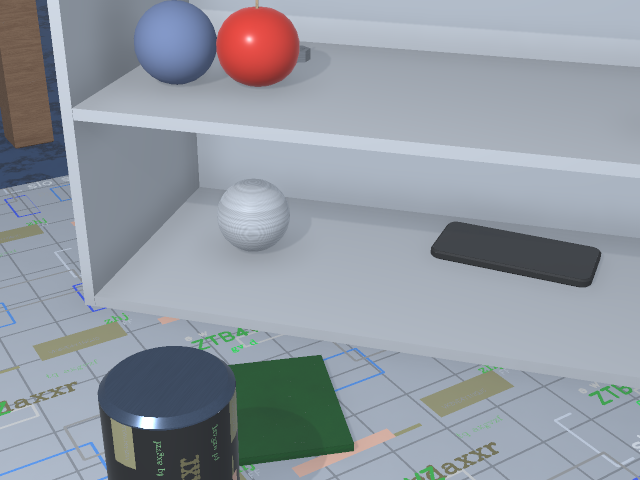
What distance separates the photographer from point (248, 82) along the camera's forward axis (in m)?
0.731

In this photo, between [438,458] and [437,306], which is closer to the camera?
[438,458]

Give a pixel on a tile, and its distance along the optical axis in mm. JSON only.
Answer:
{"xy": [288, 411], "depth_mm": 638}

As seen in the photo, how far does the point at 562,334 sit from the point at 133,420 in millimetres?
386

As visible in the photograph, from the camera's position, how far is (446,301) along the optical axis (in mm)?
768

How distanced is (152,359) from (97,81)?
11.94 inches

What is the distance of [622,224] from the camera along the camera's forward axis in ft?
2.871

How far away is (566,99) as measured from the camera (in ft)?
2.377

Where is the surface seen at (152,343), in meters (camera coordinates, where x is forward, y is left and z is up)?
(0.725, 0.133, -0.082)

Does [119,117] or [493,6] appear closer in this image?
[119,117]

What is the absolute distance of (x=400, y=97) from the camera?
0.726m

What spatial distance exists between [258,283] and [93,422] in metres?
0.208

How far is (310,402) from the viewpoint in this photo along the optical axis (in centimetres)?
64.7

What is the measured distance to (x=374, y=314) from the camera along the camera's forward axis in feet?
2.455

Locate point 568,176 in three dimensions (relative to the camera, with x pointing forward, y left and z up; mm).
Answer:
(868, -236, 60)

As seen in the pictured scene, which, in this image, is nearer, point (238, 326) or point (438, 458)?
point (438, 458)

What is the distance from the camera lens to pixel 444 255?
830 millimetres

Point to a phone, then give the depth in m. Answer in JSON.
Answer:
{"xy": [518, 254], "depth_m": 0.827}

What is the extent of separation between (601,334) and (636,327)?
0.033 meters
